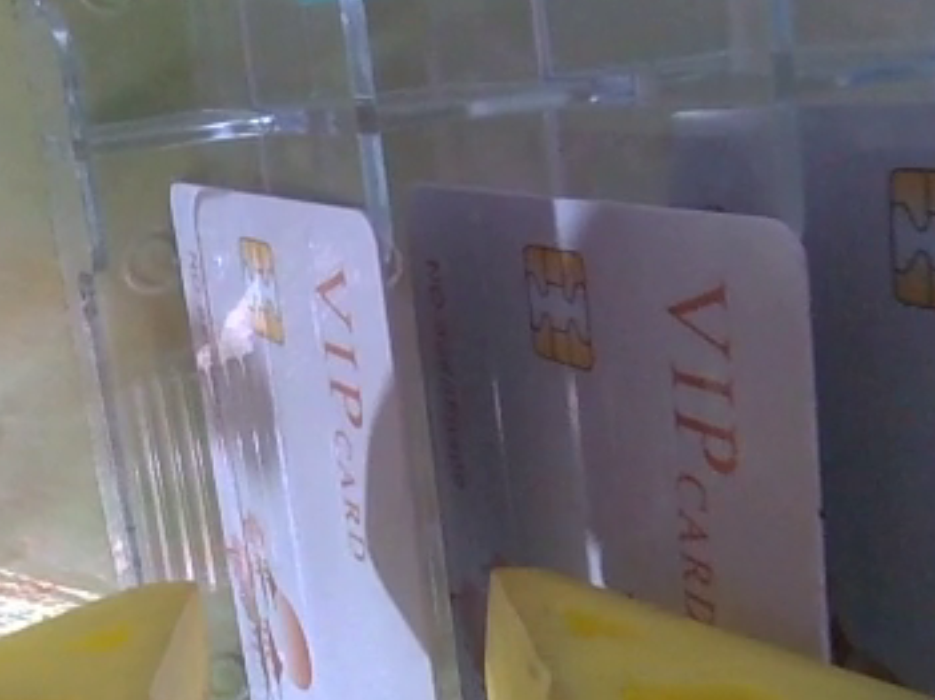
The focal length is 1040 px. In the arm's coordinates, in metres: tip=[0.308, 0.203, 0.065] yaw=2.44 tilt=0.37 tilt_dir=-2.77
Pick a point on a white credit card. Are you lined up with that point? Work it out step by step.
White credit card: pixel (281, 275)
Going straight down, the gripper lands at: (320, 557)
Offset right in the image ≈ -0.003 m
Offset up in the image ≈ 0.029 m
Image right, in the arm's axes = (cos(yaw), sin(yaw)) = (cos(2.44), sin(2.44)) = (-0.764, 0.645)
Image up, in the arm's axes = (-sin(yaw), cos(yaw)) = (-0.645, -0.764)
Move = offset right * image right + offset up * image up = -0.003 * (-0.764, 0.645) + 0.029 * (-0.645, -0.764) = (-0.016, -0.024) m
Goal = tip + move = (0.308, 0.203) + (-0.016, -0.024) = (0.292, 0.179) m
Length of the move = sqrt((-0.016)^2 + (-0.024)^2) = 0.029 m
Lined up (within 0.02 m)? 0.029 >= 0.02, so no
